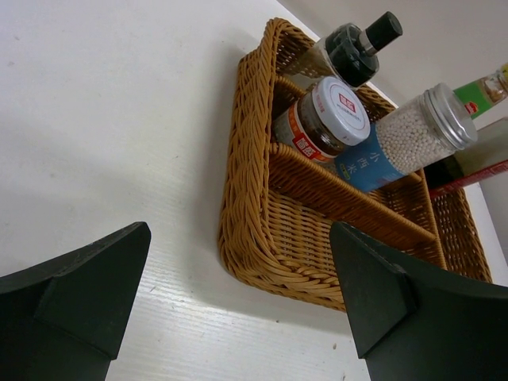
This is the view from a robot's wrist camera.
> How far from the camera would you say the wicker tray near 282,202 is?
roughly 12.1 inches
> How far should the hand move laterally to line up with the wicker tray near 282,202?
right: 1.5 inches
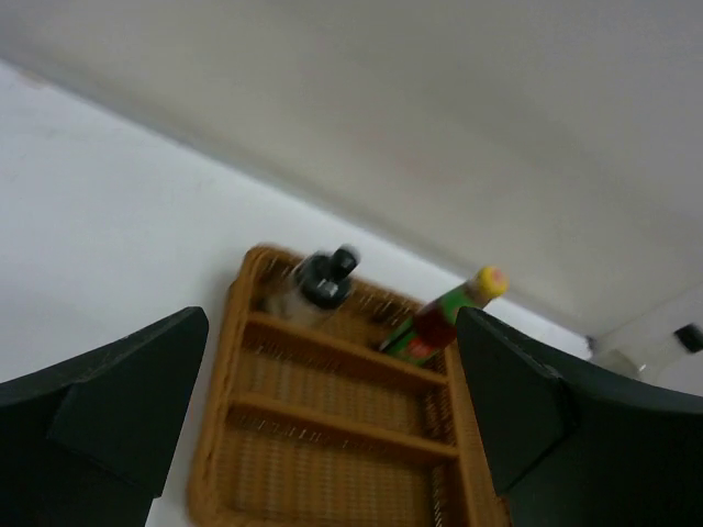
> How far from the camera would you say the wicker tray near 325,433 is?
roughly 16.0 inches
> How far should the hand move laterally to line up with the wicker tray?
left: 0.5 inches
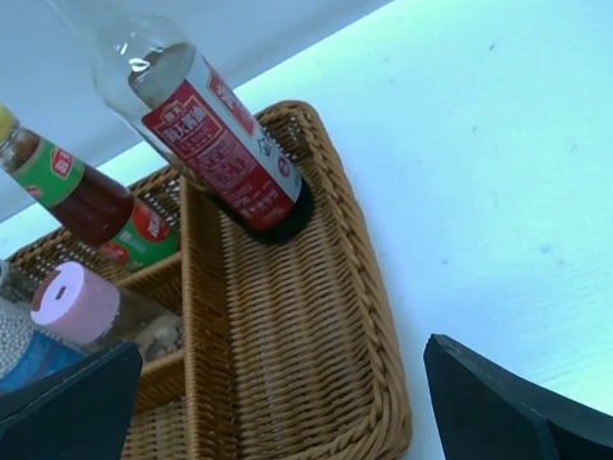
> How far from the camera would you say the wicker tray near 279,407 is?
roughly 13.0 inches
